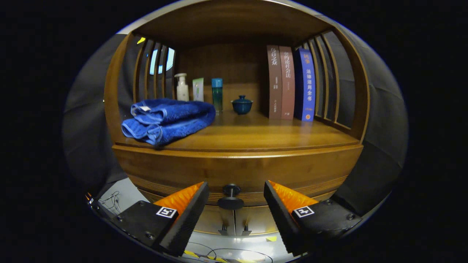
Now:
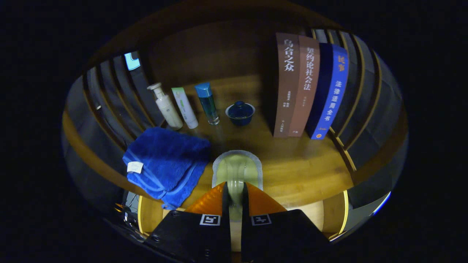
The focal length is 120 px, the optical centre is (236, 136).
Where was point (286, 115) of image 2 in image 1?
[277, 96]
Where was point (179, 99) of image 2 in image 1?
[196, 87]
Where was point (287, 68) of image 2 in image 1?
[273, 63]
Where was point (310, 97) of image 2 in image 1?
[292, 83]
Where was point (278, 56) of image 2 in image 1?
[268, 57]
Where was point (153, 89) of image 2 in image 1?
[179, 76]
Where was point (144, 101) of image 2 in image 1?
[167, 88]
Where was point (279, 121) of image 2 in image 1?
[272, 102]
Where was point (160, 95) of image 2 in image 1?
[182, 82]
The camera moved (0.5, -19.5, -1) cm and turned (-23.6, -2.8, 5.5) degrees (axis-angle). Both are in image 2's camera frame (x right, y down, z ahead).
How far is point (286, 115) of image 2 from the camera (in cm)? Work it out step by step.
In image 1: (277, 96)
Lens distortion: too large to triangulate
Estimated depth ≈ 22.5 cm
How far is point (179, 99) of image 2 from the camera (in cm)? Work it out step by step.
In image 1: (196, 87)
Lens distortion: too large to triangulate
Estimated depth ≈ 27.2 cm
